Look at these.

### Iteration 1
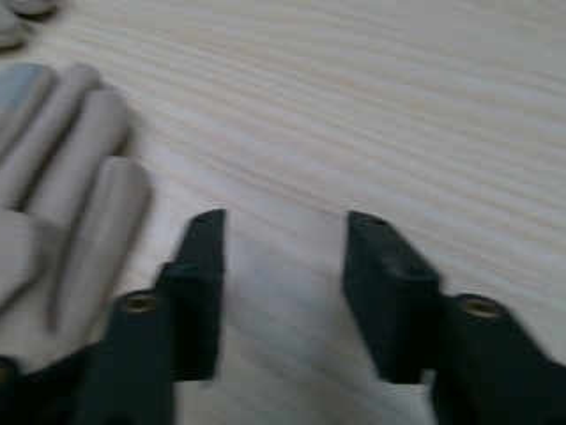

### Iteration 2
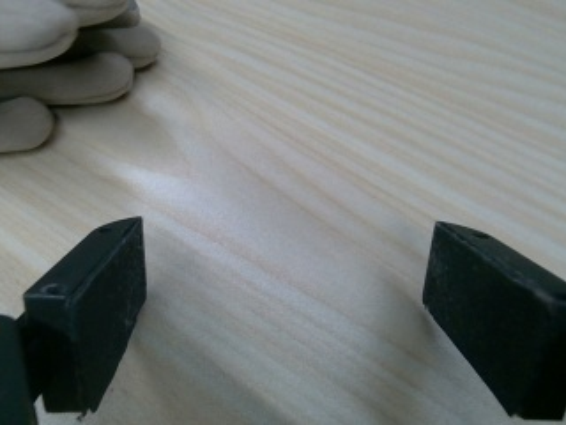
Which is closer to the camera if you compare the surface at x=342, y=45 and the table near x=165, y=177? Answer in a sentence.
Depth-wise, of the surface at x=342, y=45 and the table near x=165, y=177, the nearer is the table near x=165, y=177.
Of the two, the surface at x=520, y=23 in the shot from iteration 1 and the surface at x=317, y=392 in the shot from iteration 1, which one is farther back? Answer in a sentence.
Comparing the surface at x=520, y=23 in the shot from iteration 1 with the surface at x=317, y=392 in the shot from iteration 1, the object at greater depth is the surface at x=520, y=23 in the shot from iteration 1.
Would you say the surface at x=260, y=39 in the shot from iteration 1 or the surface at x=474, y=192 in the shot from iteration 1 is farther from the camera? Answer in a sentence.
Out of the surface at x=260, y=39 in the shot from iteration 1 and the surface at x=474, y=192 in the shot from iteration 1, the one further from the camera is the surface at x=260, y=39 in the shot from iteration 1.
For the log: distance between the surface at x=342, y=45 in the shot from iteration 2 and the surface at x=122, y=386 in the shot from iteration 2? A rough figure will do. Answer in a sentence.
The surface at x=342, y=45 in the shot from iteration 2 and the surface at x=122, y=386 in the shot from iteration 2 sit about 0.15 m from each other.
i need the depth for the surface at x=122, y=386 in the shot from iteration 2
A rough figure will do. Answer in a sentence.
The surface at x=122, y=386 in the shot from iteration 2 sits 0.09 m from the camera.
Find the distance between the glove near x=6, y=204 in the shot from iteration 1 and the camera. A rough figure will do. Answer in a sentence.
The distance between the camera and the glove near x=6, y=204 in the shot from iteration 1 comes out to 0.11 m.
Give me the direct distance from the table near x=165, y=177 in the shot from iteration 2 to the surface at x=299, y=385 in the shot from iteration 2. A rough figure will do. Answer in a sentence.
Taking depth into account, the table near x=165, y=177 in the shot from iteration 2 and the surface at x=299, y=385 in the shot from iteration 2 are 0.07 m apart.
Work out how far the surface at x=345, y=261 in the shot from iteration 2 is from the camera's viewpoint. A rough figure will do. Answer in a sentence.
The z-distance from the camera to the surface at x=345, y=261 in the shot from iteration 2 is 0.12 m.
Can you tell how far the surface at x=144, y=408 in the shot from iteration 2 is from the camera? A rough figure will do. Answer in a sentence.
The camera is separated from the surface at x=144, y=408 in the shot from iteration 2 by 0.09 m.
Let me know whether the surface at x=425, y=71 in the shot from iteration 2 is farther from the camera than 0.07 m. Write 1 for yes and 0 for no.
1
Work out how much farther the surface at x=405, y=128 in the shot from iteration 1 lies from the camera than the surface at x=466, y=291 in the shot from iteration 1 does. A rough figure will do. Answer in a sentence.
Along the optical axis, the surface at x=405, y=128 in the shot from iteration 1 is offset behind the surface at x=466, y=291 in the shot from iteration 1 by 0.03 m.
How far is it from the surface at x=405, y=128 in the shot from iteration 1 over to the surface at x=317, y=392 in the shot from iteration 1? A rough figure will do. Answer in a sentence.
The distance from the surface at x=405, y=128 in the shot from iteration 1 to the surface at x=317, y=392 in the shot from iteration 1 is 0.10 m.
